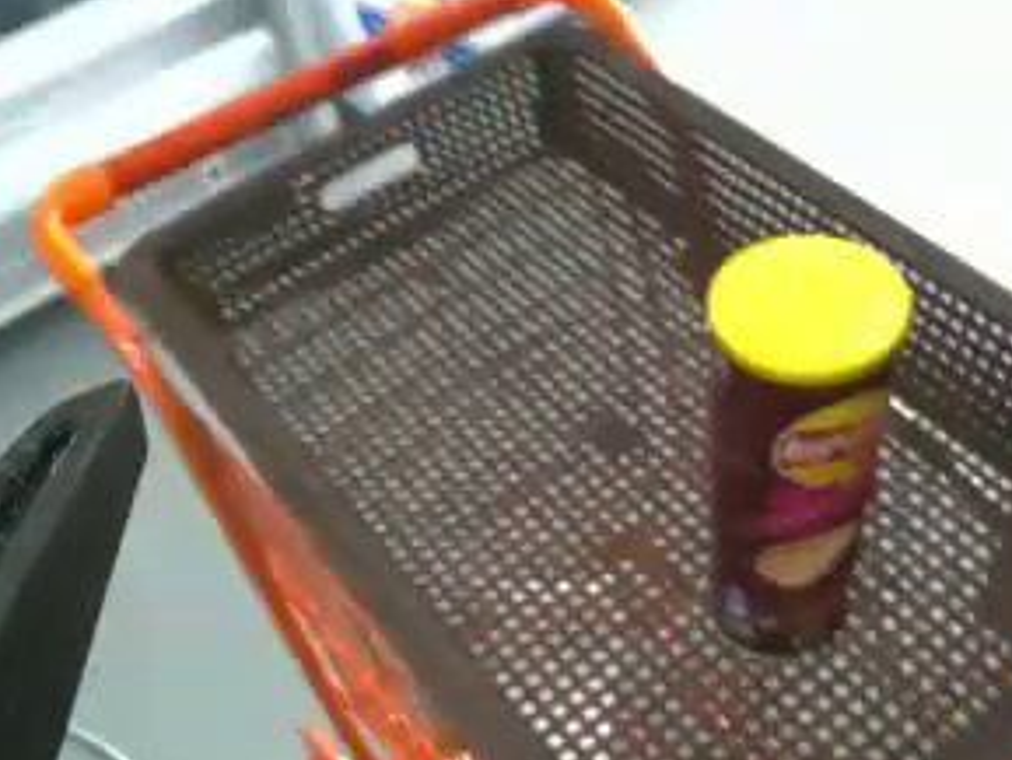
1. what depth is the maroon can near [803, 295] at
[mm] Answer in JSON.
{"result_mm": 419}
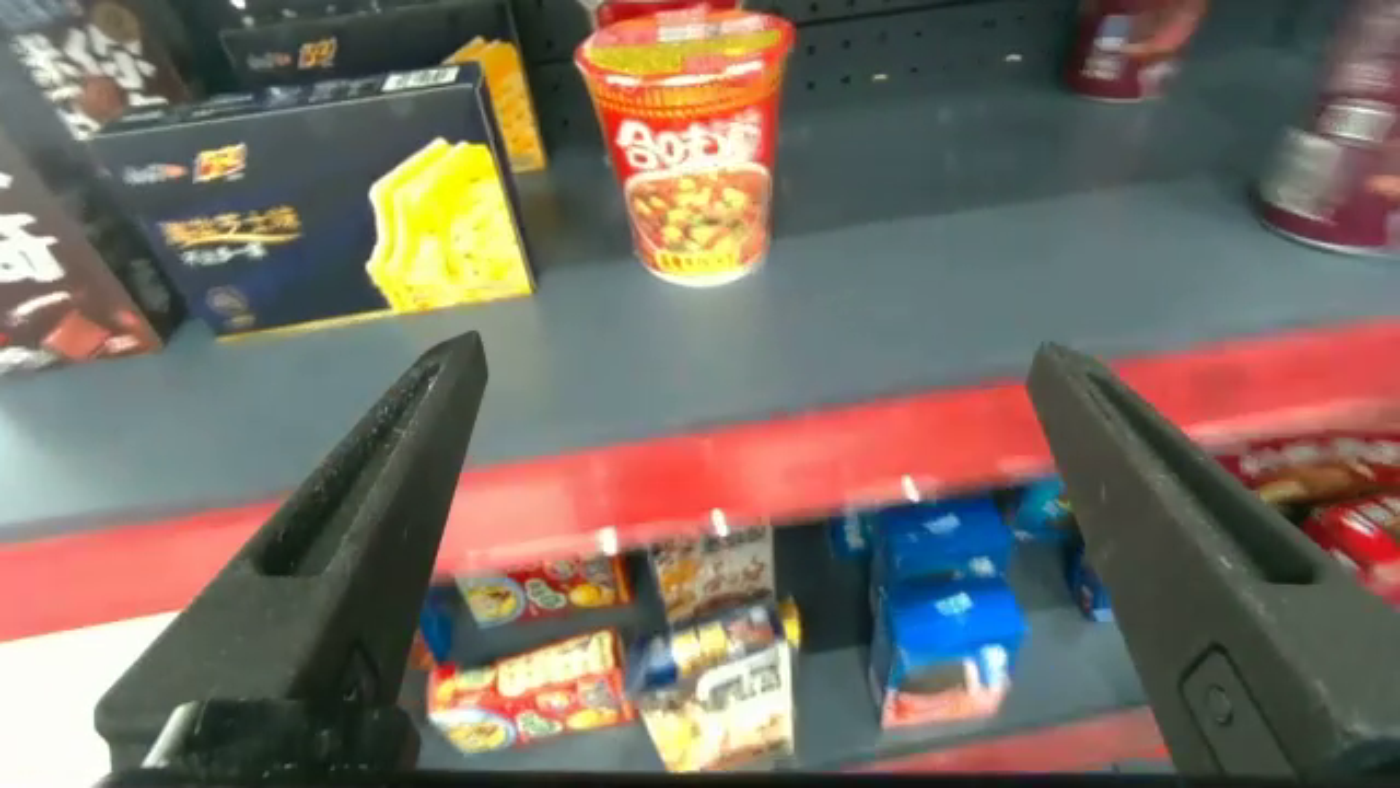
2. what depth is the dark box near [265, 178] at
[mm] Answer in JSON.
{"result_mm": 297}
